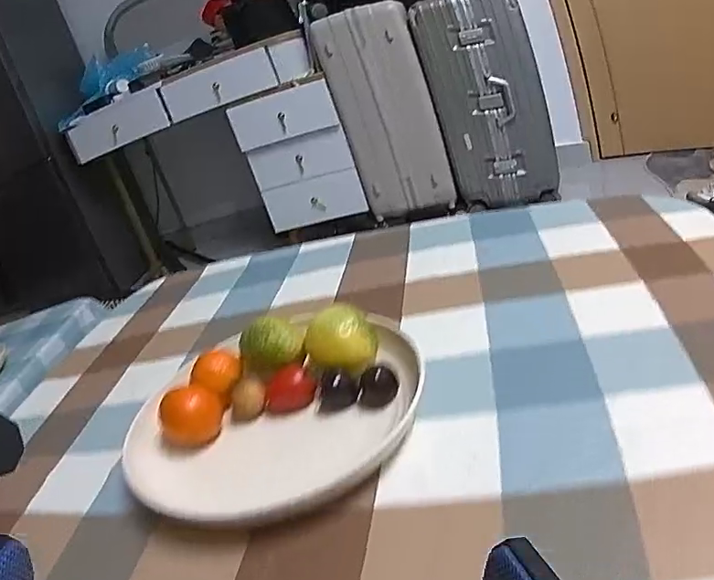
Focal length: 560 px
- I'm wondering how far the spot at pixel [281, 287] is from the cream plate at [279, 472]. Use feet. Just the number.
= 0.9
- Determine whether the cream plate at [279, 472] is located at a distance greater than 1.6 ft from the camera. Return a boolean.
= False
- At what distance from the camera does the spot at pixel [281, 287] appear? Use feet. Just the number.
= 1.8
